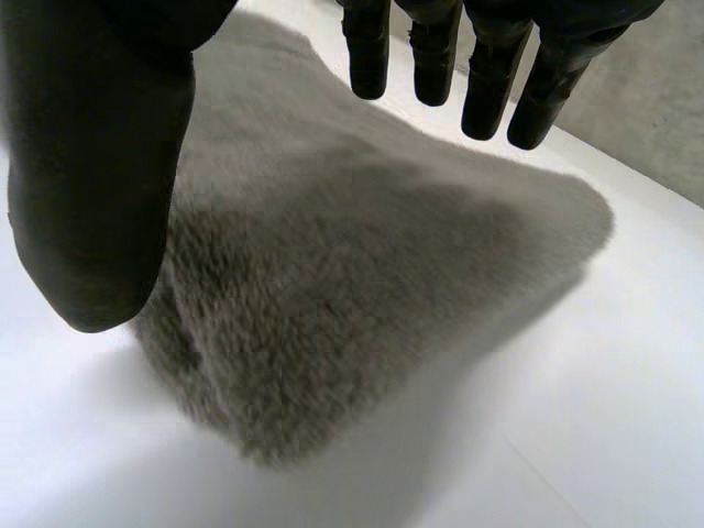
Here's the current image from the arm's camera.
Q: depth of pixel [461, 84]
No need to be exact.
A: Approximately 63 cm.
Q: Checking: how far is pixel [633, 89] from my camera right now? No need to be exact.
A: The depth is 54 cm.
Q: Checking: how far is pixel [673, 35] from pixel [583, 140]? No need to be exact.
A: Roughly 14 cm.
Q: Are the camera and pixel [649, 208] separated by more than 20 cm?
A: yes
